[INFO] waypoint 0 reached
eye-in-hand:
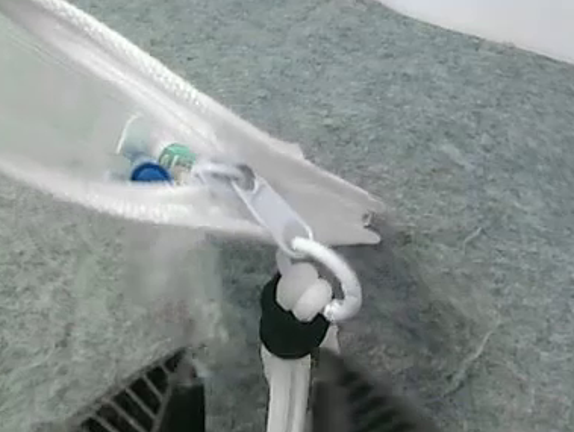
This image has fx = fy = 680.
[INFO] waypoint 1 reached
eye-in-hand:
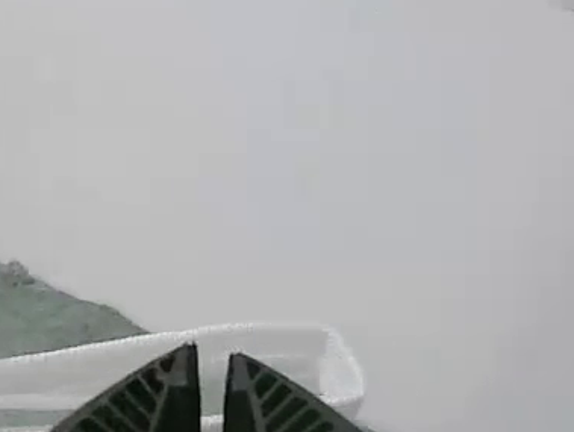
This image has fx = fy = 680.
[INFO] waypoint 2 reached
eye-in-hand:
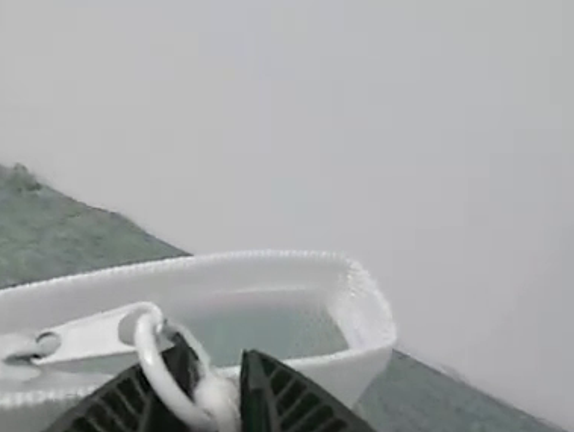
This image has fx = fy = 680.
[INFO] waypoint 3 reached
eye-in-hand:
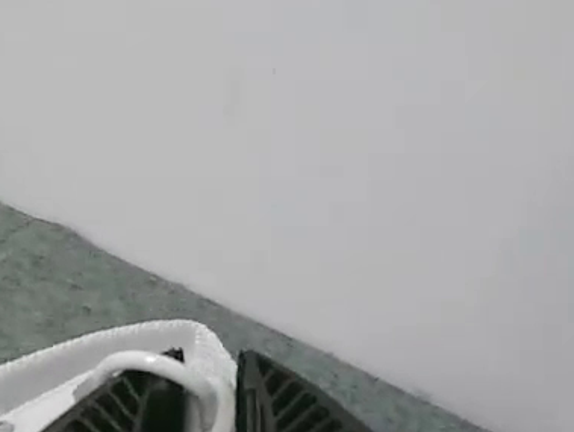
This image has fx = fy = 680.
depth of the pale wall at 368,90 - 38.9 cm
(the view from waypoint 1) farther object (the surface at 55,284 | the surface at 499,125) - The surface at 55,284
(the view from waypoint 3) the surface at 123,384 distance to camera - 11.4 cm
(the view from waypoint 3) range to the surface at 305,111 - 40.7 cm
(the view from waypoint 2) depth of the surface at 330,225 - 48.6 cm
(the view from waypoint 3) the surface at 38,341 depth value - 41.4 cm
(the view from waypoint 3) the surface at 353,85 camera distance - 39.1 cm
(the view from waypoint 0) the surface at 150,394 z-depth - 11.5 cm
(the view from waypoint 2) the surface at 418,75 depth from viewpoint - 43.1 cm
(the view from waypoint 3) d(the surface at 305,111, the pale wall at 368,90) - 4.1 cm
